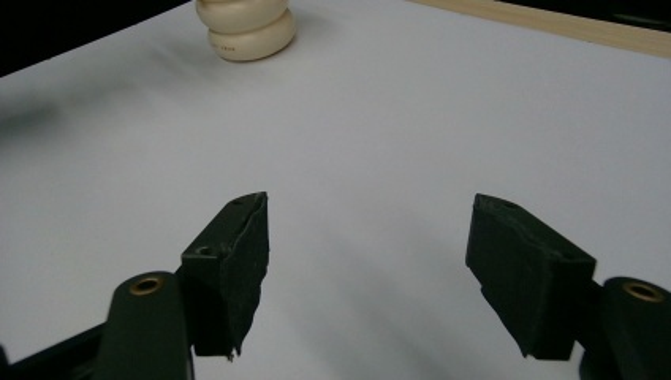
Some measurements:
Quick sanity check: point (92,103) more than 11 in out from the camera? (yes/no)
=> Yes
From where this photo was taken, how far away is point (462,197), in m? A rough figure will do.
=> Roughly 0.22 m
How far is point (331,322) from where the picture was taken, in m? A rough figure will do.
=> Roughly 0.18 m
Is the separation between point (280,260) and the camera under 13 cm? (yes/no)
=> No
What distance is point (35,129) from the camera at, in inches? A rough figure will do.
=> Roughly 14 in
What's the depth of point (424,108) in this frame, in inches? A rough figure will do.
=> Roughly 11 in
